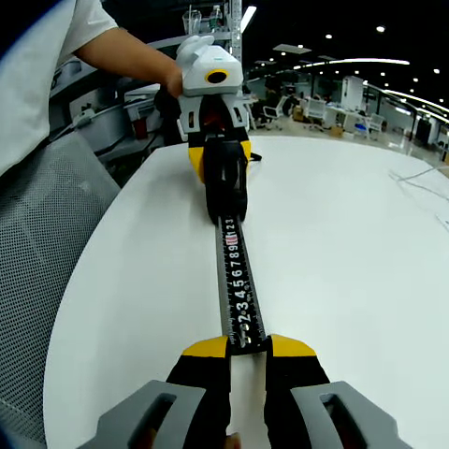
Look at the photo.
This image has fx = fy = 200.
estimated width of the tape measure near (239, 306) ... 1.0 inches.
the tape measure near (239, 306) distance to camera ... 5.2 inches.
